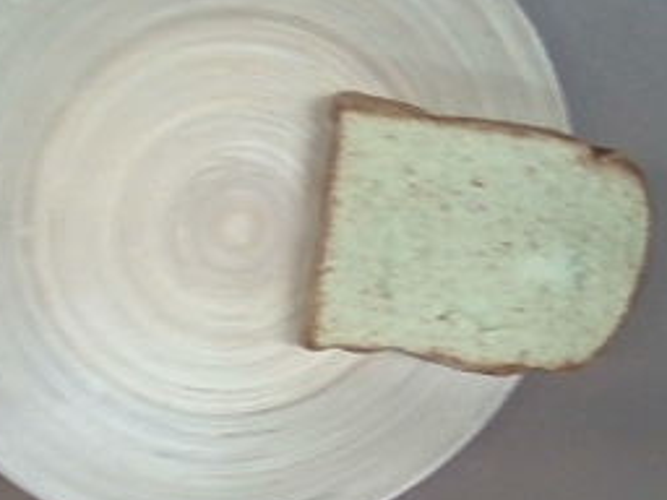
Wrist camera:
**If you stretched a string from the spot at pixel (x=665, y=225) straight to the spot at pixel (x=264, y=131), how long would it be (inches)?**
Close to 8.4 in.

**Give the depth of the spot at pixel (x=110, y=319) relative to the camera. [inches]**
It's 18.3 in away.

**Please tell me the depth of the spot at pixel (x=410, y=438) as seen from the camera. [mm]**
Roughly 495 mm from the viewpoint.

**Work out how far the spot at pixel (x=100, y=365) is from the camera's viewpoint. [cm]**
The depth is 46.3 cm.

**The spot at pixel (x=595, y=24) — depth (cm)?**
Roughly 49.9 cm.

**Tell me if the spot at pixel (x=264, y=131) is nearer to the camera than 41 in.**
Yes.

